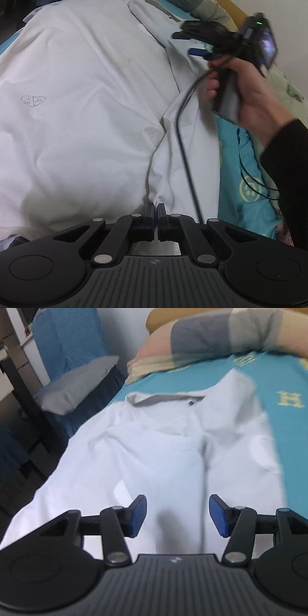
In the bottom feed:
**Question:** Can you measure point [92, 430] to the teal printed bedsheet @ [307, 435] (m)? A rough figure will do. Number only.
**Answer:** 0.34

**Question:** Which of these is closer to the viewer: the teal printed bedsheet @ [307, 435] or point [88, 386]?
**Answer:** teal printed bedsheet @ [307, 435]

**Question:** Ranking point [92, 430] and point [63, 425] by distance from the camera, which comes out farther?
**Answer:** point [63, 425]

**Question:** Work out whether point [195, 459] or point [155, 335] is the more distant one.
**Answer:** point [155, 335]

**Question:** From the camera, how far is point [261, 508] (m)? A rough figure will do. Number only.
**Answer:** 0.14

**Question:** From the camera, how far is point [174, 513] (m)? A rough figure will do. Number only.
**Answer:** 0.17

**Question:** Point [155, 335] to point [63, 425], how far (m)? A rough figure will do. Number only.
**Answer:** 0.49

